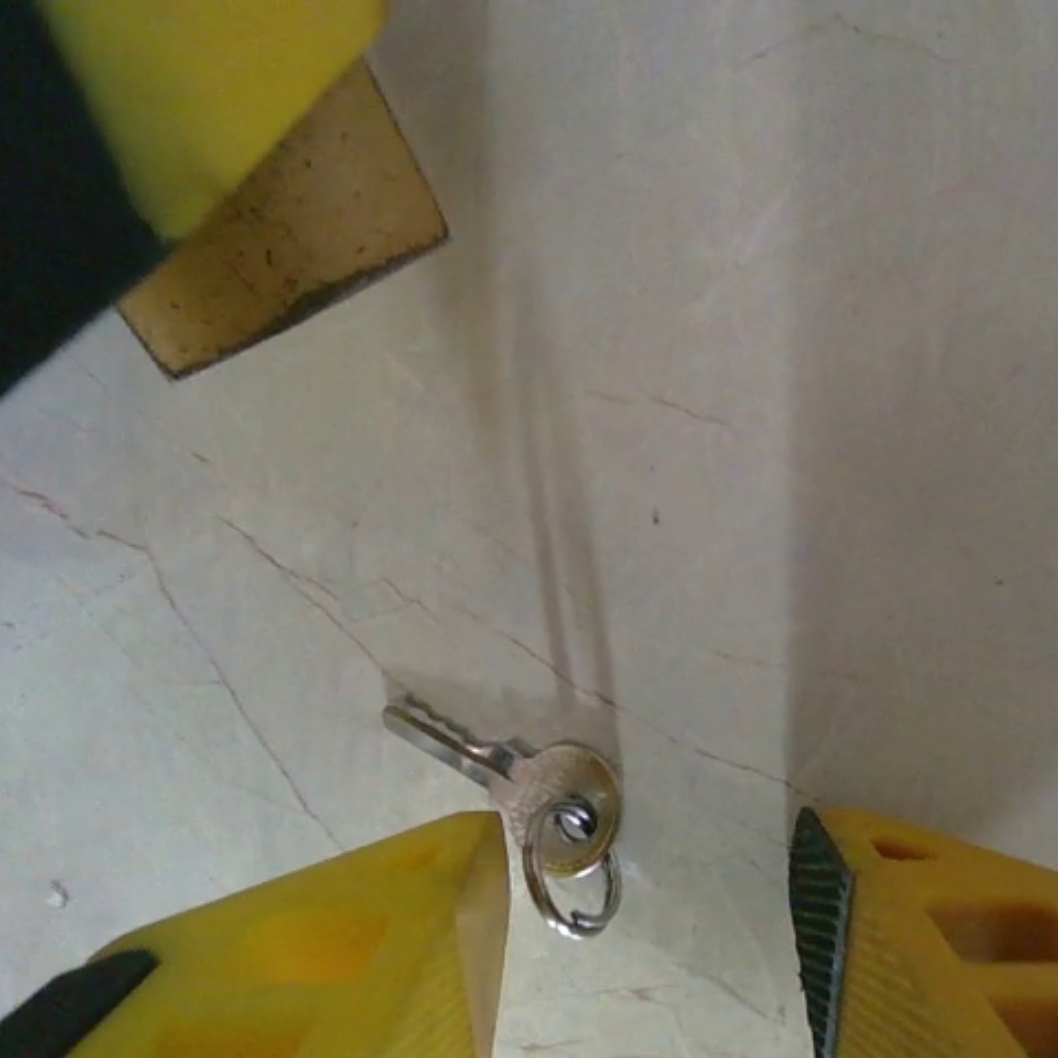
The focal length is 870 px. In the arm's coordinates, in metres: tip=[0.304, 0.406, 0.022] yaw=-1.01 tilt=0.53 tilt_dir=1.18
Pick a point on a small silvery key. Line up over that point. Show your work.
Small silvery key: at (541, 790)
Where the gripper would land: (673, 835)
Gap right in the image ≈ -0.018 m
Gap up in the image ≈ 0.004 m
Image right, in the arm's axes = (cos(yaw), sin(yaw)) = (cos(-1.01), sin(-1.01)) = (0.532, -0.847)
Image up, in the arm's axes = (-sin(yaw), cos(yaw)) = (0.847, 0.532)
Move = gap right · image right + gap up · image up = -0.018 · (0.532, -0.847) + 0.004 · (0.847, 0.532) = (-0.006, 0.017) m
Goal = tip + move = (0.304, 0.406) + (-0.006, 0.017) = (0.298, 0.423) m
Distance to move = √((-0.006)² + 0.017²) = 0.018 m
Lined up to begin with (within 0.02 m)? 0.018 < 0.02, so yes
